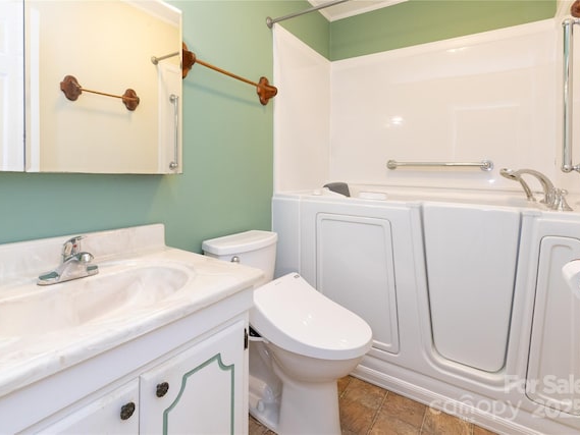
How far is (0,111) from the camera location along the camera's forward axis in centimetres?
85

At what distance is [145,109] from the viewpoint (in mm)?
1200

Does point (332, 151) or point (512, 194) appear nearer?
point (512, 194)

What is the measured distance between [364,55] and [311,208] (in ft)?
4.45

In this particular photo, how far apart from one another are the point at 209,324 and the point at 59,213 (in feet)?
1.98

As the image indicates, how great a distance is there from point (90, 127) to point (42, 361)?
78cm

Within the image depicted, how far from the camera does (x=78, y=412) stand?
59 centimetres

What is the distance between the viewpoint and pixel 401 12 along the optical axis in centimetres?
230

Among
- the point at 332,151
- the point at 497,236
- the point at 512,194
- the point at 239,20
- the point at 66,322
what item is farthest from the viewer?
the point at 332,151

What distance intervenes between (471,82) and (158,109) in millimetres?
1908

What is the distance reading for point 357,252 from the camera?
1755 mm

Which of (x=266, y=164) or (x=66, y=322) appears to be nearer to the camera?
(x=66, y=322)

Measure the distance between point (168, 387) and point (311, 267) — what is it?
1240 mm

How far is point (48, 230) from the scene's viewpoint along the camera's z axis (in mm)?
979

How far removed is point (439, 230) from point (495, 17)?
1.48 m

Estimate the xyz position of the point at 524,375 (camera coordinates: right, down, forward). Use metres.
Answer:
(0.98, 0.66, 1.39)

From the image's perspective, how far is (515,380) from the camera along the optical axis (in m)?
1.41

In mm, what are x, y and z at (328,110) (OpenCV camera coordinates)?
(305, -846, 2596)

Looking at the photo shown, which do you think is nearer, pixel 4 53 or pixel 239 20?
pixel 4 53

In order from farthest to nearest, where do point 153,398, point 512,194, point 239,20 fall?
point 512,194 → point 239,20 → point 153,398

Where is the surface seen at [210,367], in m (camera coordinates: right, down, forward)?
(-0.21, 0.40, 0.87)

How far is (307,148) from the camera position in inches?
91.4

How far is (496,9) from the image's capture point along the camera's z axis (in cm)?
201
